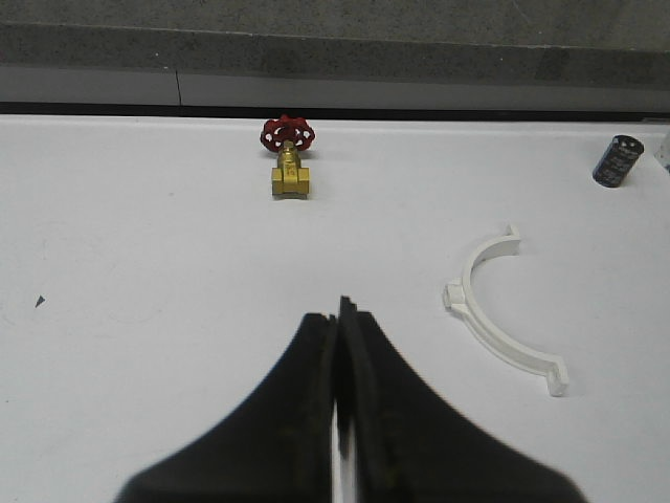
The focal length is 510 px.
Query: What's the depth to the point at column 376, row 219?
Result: 18.3 inches.
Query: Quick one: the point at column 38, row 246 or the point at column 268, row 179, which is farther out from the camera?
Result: The point at column 268, row 179.
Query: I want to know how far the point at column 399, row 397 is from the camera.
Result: 3.2 inches.
